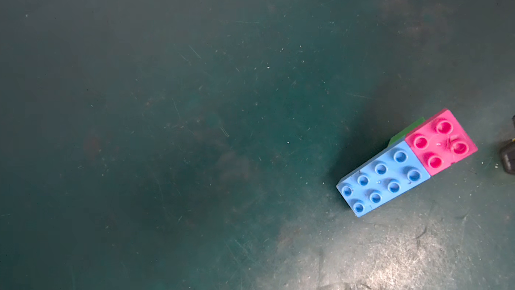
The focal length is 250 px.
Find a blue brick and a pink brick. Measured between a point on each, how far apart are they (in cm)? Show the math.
Blue brick: at (393, 171), depth ≈ 17.2 cm
Pink brick: at (440, 142), depth ≈ 16.0 cm
Gap across the image ≈ 3.0 cm
Depth gap = 17.2 - 16.0 = 1.2 cm
Total distance = √(gap across the image² + depth gap²) = √(3.0² + 1.2²) = 3.2 cm
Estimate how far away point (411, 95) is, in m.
0.237
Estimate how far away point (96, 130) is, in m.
0.216
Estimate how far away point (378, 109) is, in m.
0.233
